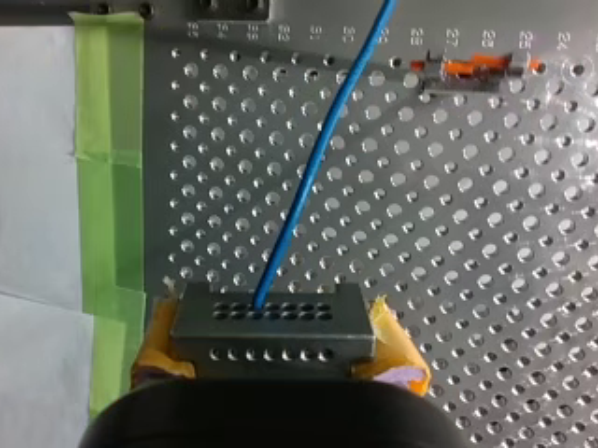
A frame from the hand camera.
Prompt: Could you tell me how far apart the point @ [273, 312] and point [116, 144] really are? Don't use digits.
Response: Twelve inches.

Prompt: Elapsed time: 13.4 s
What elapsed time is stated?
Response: 13.4 seconds

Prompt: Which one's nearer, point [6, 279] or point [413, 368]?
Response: Point [413, 368].

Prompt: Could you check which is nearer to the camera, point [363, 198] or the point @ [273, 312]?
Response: The point @ [273, 312].

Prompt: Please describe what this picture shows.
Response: The picture shows a blue cable extending from a grey block with holes, in front of a perforated metal panel marked with numbers, with strips of green tape along the left side.

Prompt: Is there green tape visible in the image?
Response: Yes, green tape is visible on the left side of the image.

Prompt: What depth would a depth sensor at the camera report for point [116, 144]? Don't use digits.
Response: Fifteen inches.

